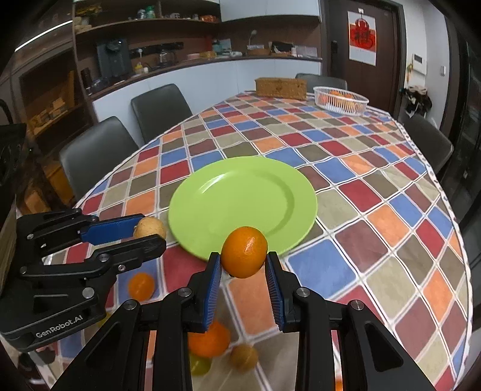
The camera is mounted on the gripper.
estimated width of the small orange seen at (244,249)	2.8 cm
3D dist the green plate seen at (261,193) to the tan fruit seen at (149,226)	18.6 cm
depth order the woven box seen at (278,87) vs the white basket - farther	The woven box
